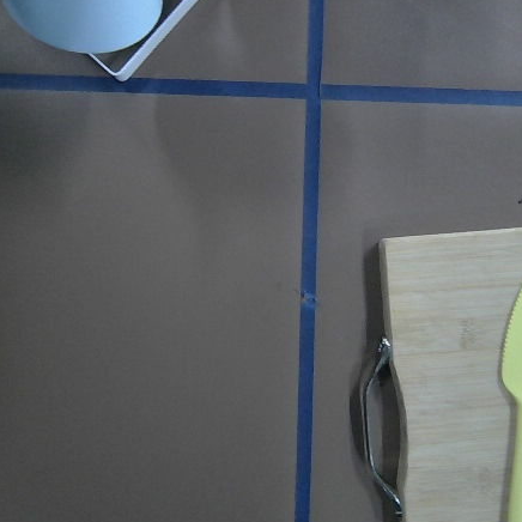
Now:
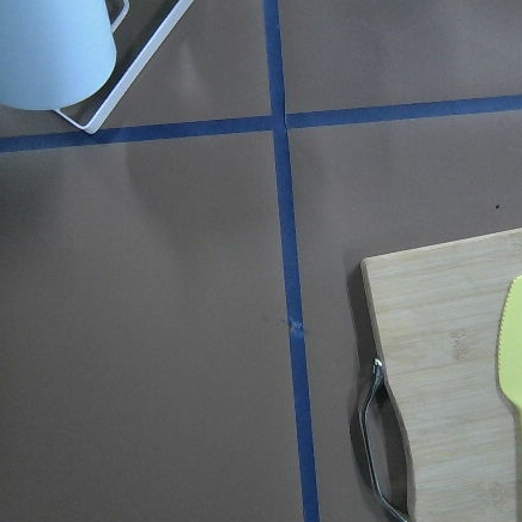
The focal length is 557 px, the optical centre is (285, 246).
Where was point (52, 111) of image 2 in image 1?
[86, 55]
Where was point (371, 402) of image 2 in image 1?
[374, 379]
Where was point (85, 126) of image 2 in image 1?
[117, 73]
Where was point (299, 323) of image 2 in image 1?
[312, 295]
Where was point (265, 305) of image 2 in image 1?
[279, 274]
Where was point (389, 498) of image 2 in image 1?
[381, 472]
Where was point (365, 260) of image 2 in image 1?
[385, 240]
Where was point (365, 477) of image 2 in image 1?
[360, 449]
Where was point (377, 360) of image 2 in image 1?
[385, 340]
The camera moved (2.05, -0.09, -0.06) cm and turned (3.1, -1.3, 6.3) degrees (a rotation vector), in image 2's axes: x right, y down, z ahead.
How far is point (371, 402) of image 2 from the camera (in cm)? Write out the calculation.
Same point in image 1: (374, 379)
Lens distortion: small
Without the rotation = (374, 379) rotated by (-3.1, 1.3, -6.3) degrees = (404, 400)
Shift in x = 404 − 371 = 33 px
Pixels from centre = 404 − 285 = 119 px
Depth = (focal length × move right − pixels from centre × move ahead) ÷ shift = (557 × 2.05 − 119 × (-0.06)) ÷ 33 = (1141.85 − (-7.14)) ÷ 33 = 1148.99 ÷ 33 = 34.8 cm
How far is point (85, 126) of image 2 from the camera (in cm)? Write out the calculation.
Same point in image 1: (117, 73)
Lens distortion: small
Without the rotation = (117, 73) rotated by (-3.1, 1.3, -6.3) degrees = (117, 125)
Shift in x = 117 − 85 = 32 px
Pixels from centre = 117 − 285 = -168 px
Depth = (focal length × move right − pixels from centre × move ahead) ÷ shift = (557 × 2.05 − (-168) × (-0.06)) ÷ 32 = (1141.85 − 10.08) ÷ 32 = 1131.77 ÷ 32 = 35.4 cm
